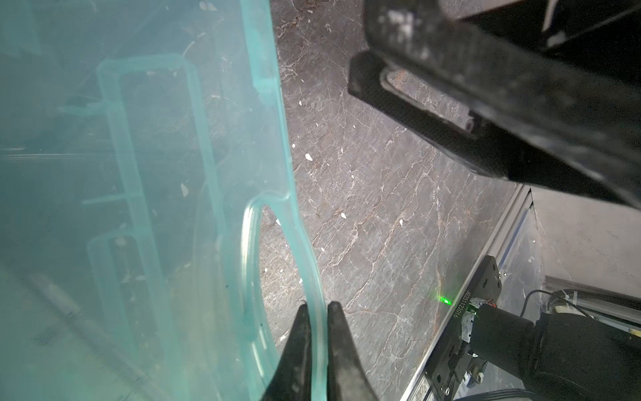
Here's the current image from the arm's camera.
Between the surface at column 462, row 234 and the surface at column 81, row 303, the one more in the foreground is the surface at column 81, row 303.
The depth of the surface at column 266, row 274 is 15 cm.
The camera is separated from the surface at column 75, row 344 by 10 cm.
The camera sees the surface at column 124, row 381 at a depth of 11 cm.
